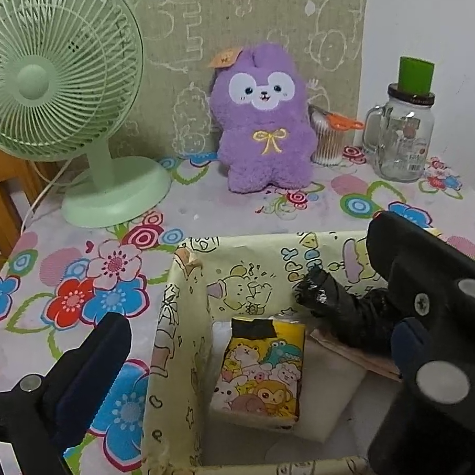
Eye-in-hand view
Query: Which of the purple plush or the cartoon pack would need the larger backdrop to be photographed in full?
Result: the purple plush
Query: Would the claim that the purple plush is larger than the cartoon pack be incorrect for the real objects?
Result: no
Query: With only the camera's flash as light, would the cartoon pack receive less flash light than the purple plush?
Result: no
